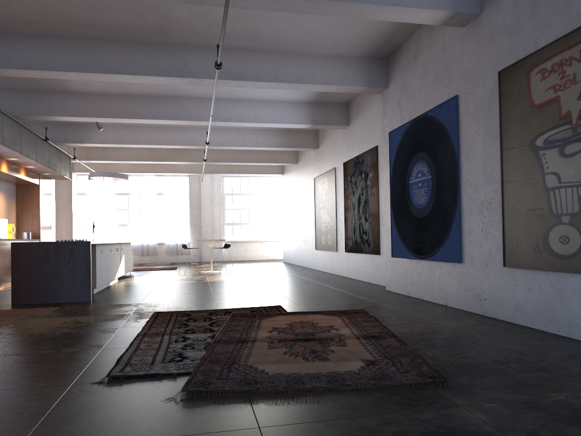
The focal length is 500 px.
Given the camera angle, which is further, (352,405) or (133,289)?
(133,289)

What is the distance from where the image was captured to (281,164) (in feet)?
56.3

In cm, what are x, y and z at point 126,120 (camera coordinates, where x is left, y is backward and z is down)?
(386, -1047, -227)

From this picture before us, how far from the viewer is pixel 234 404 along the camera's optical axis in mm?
2854

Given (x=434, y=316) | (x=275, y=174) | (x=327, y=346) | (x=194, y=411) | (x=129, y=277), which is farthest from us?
(x=275, y=174)

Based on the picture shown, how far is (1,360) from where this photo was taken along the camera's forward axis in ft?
13.3

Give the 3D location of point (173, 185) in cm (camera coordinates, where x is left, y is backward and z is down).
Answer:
(595, -2159, -185)

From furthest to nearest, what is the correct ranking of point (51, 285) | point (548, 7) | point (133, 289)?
point (133, 289) > point (51, 285) > point (548, 7)

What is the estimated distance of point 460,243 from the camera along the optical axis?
628 centimetres

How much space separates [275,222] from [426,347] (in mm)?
18838

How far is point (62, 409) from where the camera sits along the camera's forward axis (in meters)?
2.83

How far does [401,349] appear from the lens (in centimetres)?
399

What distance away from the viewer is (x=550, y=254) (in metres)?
4.70

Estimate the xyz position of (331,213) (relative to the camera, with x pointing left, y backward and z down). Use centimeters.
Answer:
(-51, -1300, -39)

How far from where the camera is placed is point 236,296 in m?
8.23

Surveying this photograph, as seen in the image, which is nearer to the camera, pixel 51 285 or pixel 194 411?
pixel 194 411

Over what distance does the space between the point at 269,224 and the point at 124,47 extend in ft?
50.4

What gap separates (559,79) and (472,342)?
2.49 meters

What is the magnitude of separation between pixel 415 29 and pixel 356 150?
12.6ft

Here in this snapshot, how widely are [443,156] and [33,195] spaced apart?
1080cm

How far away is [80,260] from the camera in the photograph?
7948mm

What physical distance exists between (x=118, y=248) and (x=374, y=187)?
6.14 m
